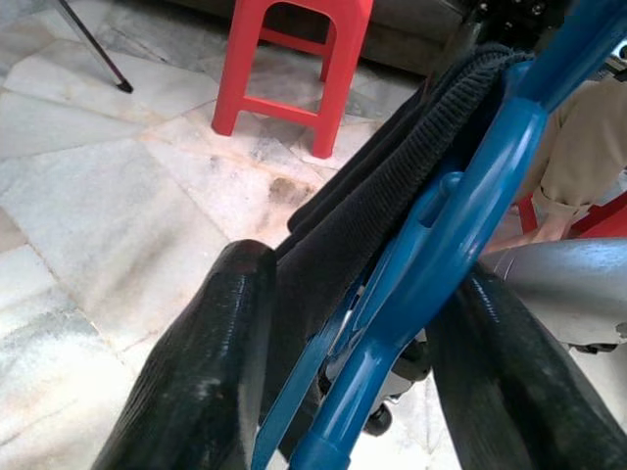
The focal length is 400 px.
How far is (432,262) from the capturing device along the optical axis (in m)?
0.067

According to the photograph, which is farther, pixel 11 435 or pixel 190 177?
pixel 190 177

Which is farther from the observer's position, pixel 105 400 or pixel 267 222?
pixel 267 222

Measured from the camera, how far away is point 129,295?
780 mm

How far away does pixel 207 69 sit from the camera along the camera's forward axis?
115.2 cm

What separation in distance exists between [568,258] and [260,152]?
858 mm

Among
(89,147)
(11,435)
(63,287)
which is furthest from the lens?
(89,147)

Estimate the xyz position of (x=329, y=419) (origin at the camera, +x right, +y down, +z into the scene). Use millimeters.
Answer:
(2, 35, 74)

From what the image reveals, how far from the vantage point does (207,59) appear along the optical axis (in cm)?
117.2

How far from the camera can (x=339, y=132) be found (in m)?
1.192

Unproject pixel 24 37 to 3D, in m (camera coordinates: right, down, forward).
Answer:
(-0.751, -0.510, 1.011)

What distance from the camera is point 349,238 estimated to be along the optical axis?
4.28 inches

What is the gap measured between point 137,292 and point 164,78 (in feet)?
2.051

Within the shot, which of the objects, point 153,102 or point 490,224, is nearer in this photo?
point 490,224

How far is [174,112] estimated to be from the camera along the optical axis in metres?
1.039

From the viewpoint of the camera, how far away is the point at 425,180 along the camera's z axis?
0.091m

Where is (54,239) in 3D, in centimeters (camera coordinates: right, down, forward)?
(-52.8, 0.9, 78.9)

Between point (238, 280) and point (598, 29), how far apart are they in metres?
0.075

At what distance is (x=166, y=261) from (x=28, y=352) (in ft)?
0.916

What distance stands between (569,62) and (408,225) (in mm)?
44

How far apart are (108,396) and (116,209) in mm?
389

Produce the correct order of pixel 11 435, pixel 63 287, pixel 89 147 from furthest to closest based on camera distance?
pixel 89 147 → pixel 63 287 → pixel 11 435

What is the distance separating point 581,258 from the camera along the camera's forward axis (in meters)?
0.315
